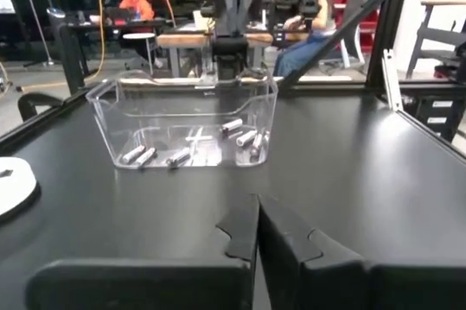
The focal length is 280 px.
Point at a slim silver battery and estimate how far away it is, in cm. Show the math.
Position in the image: (175, 159)
Endpoints: (169, 165), (189, 148)
Size in pixels = √((189 − 169)² + (165 − 148)²) = 26 px
True size ≈ 4.0 cm
Distance from the camera = focal length × true size ÷ size in pixels = 280 × 4.0 ÷ 26 = 43.1 cm
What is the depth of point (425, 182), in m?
0.38
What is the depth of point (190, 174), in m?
0.41
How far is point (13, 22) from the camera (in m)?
5.05
